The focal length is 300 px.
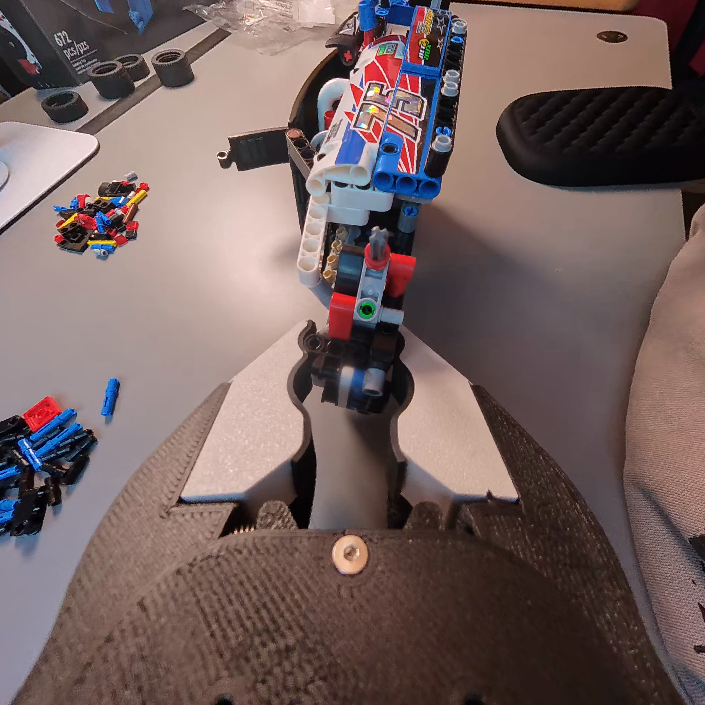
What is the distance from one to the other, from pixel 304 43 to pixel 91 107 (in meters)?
0.293

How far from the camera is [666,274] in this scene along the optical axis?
0.696 ft

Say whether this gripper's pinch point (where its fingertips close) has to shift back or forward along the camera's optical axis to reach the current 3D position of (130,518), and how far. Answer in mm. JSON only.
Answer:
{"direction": "back", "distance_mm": 94}

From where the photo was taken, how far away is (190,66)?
377mm

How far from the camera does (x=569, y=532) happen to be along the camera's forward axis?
5.7 cm

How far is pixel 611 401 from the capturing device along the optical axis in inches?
6.88

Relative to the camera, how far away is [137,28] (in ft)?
1.350

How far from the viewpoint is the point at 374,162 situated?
102 millimetres

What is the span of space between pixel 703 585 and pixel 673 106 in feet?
1.274

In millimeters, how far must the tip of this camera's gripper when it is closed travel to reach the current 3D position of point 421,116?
89

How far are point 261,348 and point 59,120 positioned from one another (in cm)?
41.7

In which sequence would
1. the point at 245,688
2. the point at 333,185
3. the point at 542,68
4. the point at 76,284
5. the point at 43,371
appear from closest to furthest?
the point at 245,688
the point at 333,185
the point at 43,371
the point at 76,284
the point at 542,68

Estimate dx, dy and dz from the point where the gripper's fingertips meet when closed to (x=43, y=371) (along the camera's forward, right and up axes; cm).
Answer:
(4.7, -20.9, -2.7)

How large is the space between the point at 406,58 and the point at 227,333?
0.580 feet

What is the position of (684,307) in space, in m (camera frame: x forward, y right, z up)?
(0.179, 0.201, 0.027)

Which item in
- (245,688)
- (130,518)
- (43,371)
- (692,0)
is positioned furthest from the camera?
(692,0)

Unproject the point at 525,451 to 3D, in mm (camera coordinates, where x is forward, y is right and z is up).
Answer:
(73, 43, -24)

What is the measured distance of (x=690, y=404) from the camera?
14.6 centimetres

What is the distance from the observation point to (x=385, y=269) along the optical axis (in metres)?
0.094

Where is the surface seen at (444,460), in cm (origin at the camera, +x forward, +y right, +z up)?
(7.1, 2.2, -2.6)

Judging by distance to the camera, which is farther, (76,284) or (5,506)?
(76,284)

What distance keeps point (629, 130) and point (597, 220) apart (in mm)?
100

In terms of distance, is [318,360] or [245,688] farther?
[318,360]

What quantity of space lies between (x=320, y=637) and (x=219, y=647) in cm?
1.4

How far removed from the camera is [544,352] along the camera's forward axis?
191 millimetres

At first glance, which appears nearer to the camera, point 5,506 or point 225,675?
point 225,675

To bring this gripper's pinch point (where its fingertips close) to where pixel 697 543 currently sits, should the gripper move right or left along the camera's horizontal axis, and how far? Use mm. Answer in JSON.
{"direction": "right", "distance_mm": 137}
